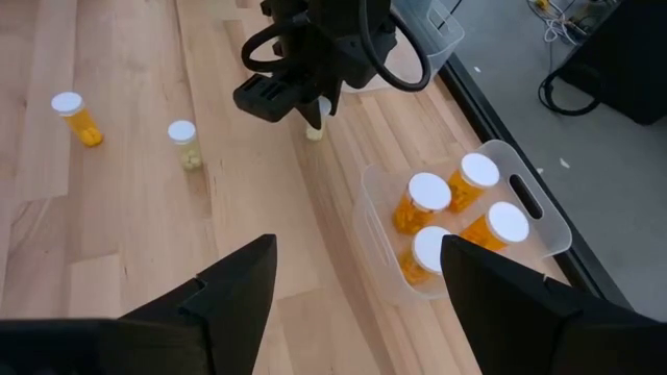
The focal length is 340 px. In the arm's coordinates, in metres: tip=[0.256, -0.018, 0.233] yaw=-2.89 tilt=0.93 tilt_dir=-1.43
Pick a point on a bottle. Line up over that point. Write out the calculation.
Bottle: pixel (68, 100)
Spot straight below the gripper: (303, 350)
Offset right in the image ~ -0.254 m
Offset up in the image ~ 0.216 m
Image right, in the arm's axes = (cos(yaw), sin(yaw)) = (cos(-2.89), sin(-2.89)) = (-0.969, -0.249)
Image up, in the arm's axes = (-sin(yaw), cos(yaw)) = (0.249, -0.969)
Move = offset right * image right + offset up * image up = -0.254 * (-0.969, -0.249) + 0.216 * (0.249, -0.969) = (0.300, -0.146) m
Target = tip + move = (0.256, -0.018) + (0.300, -0.146) = (0.556, -0.164) m
Length of the move = sqrt(0.300**2 + (-0.146)**2) = 0.334 m
Lined up already (within 0.02 m)? 0.334 >= 0.02, so no
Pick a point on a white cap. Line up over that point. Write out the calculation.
White cap: pixel (429, 192)
Spot straight below the gripper: (303, 350)
Offset right in the image ~ 0.117 m
Offset up in the image ~ 0.140 m
Image right, in the arm's axes = (cos(yaw), sin(yaw)) = (cos(-2.89), sin(-2.89)) = (-0.969, -0.249)
Image up, in the arm's axes = (-sin(yaw), cos(yaw)) = (0.249, -0.969)
Move = offset right * image right + offset up * image up = 0.117 * (-0.969, -0.249) + 0.140 * (0.249, -0.969) = (-0.079, -0.165) m
Target = tip + move = (0.256, -0.018) + (-0.079, -0.165) = (0.177, -0.183) m
Length of the move = sqrt((-0.079)**2 + (-0.165)**2) = 0.183 m
Lined up already (within 0.02 m)? 0.183 >= 0.02, so no
